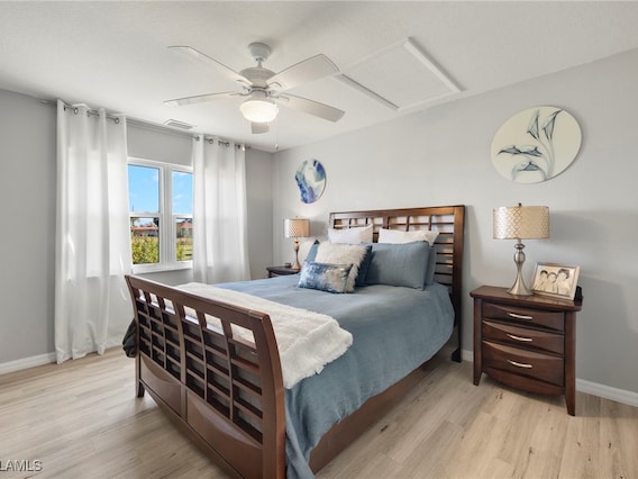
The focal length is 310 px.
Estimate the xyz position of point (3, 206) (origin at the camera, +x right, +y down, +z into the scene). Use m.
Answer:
(-2.78, -0.29, 2.81)

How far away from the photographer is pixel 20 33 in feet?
6.49

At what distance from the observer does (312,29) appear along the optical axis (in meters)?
1.93

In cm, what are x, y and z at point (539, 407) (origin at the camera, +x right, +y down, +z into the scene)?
(153, 116, 215)

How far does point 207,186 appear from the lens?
4117mm

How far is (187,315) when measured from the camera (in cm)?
174

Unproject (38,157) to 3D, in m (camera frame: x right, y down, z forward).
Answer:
(-2.64, -0.77, 2.99)

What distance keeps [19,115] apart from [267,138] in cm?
245

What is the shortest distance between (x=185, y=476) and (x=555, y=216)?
304 cm

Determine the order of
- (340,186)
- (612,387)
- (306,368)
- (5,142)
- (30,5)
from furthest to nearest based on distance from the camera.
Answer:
(340,186), (5,142), (612,387), (30,5), (306,368)

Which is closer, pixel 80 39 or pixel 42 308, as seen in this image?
pixel 80 39

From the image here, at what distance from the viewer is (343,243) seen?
311cm

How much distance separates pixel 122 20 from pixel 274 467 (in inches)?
98.2

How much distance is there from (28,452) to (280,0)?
2.87 meters

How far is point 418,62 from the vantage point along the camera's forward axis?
2.30m

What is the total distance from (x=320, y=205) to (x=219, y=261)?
1552 millimetres

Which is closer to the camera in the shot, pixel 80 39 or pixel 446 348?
pixel 80 39

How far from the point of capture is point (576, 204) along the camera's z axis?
2.38 m

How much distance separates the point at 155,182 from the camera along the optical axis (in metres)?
3.87

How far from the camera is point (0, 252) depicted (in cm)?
280

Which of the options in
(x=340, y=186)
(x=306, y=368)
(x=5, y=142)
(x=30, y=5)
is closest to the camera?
(x=306, y=368)

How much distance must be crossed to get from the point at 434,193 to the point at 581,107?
1282 millimetres
